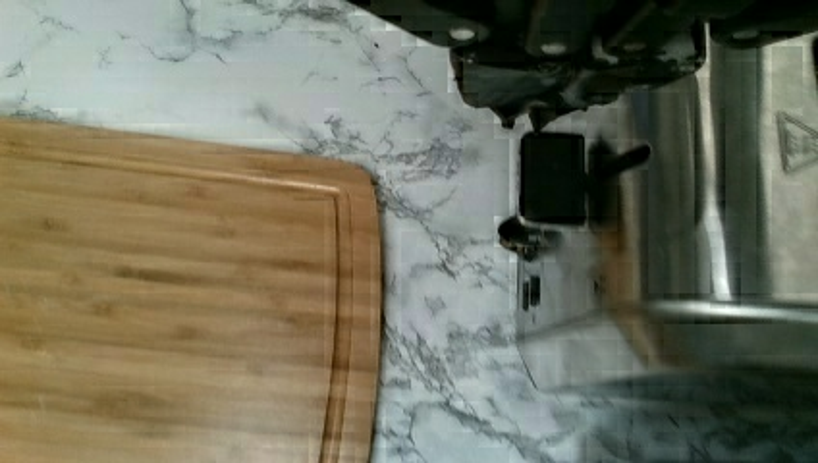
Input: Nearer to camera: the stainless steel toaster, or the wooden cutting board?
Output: The stainless steel toaster is closer.
